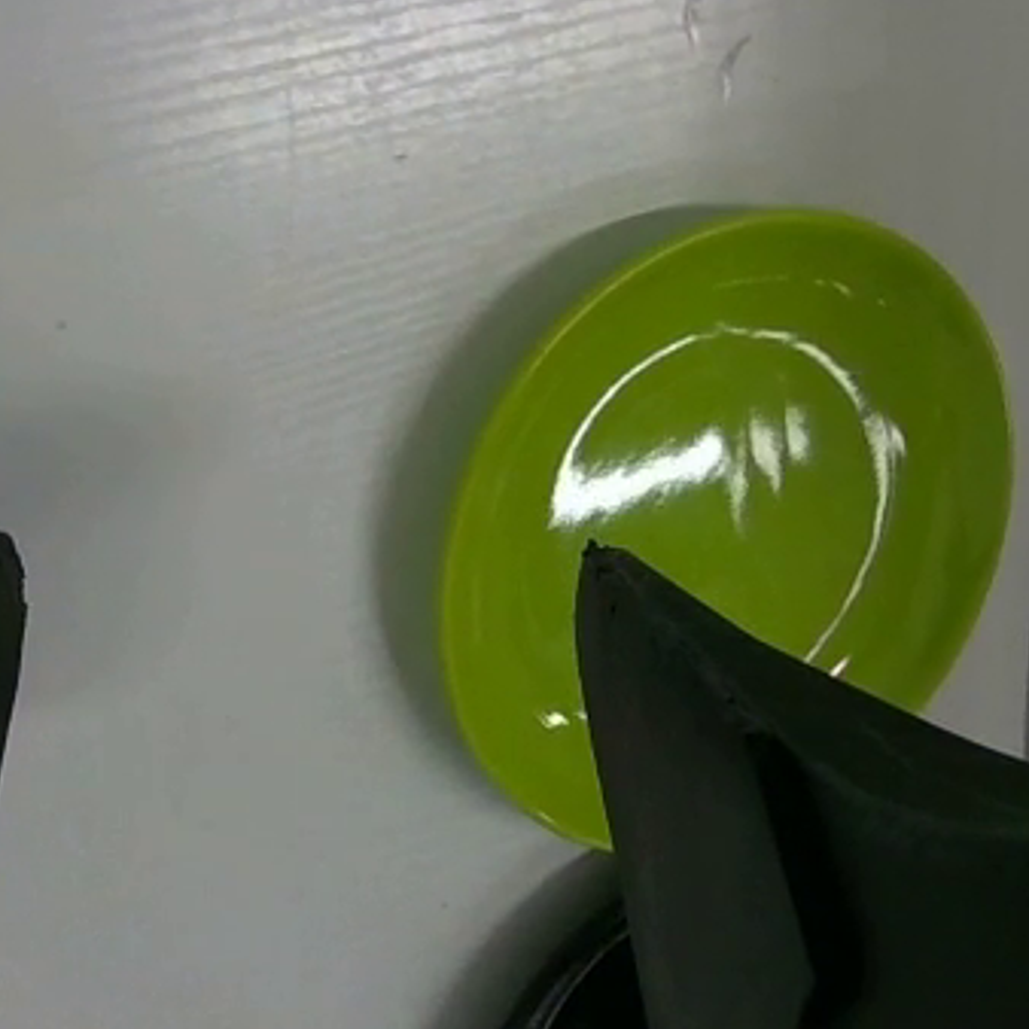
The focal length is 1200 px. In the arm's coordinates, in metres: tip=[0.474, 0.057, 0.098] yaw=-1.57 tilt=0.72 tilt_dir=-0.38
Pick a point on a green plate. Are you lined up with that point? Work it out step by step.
Green plate: at (729, 503)
Where the gripper would land if lowered vertically: (183, 432)
Gap right in the picture ~ 0.127 m
Gap up in the picture ~ -0.027 m
Picture right, in the arm's axes = (cos(yaw), sin(yaw)) = (cos(-1.57), sin(-1.57)) = (0.001, -1.000)
Picture up, in the arm's axes = (-sin(yaw), cos(yaw)) = (1.000, 0.001)
Move = gap right * picture right + gap up * picture up = 0.127 * (0.001, -1.000) + (-0.027) * (1.000, 0.001) = (-0.027, -0.127) m
Goal = tip + move = (0.474, 0.057) + (-0.027, -0.127) = (0.447, -0.070) m
Distance to move = sqrt((-0.027)**2 + (-0.127)**2) = 0.130 m
Lined up (within 0.02 m)? 0.130 >= 0.02, so no
